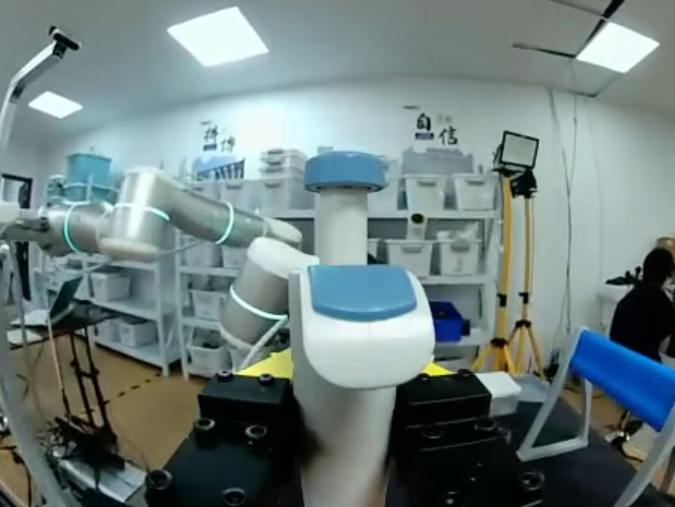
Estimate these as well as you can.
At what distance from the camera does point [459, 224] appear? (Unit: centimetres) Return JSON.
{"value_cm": 210.7}
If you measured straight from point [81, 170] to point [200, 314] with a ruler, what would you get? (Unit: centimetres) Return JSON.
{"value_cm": 203.0}
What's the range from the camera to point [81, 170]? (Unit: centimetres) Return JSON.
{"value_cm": 239.4}
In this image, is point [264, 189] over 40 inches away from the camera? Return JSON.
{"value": true}
